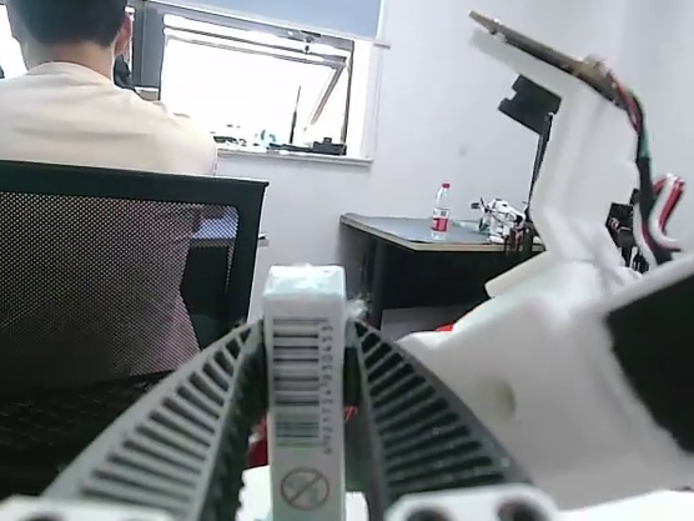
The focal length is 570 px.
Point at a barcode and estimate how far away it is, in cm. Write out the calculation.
Pixel: (306, 410)
Opposite edges: (298, 319), (298, 445)
Apparent span = 445 - 319 = 126 px
Physical span ≈ 2.8 cm
Depth = focal length × physical span / apparent span = 570 × 2.8 / 126 = 12.7 cm
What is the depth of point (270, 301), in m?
0.12
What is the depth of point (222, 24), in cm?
237.8
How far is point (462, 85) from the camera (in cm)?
280.4
